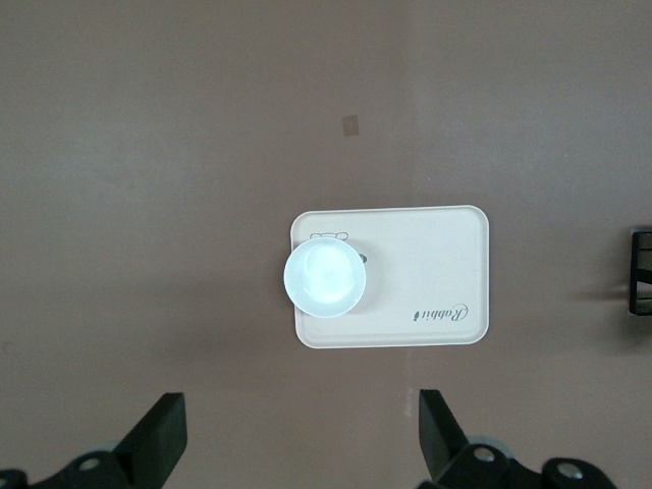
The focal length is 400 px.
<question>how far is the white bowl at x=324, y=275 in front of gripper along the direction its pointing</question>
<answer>447 mm forward.</answer>
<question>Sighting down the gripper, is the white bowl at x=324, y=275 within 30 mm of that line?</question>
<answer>yep</answer>
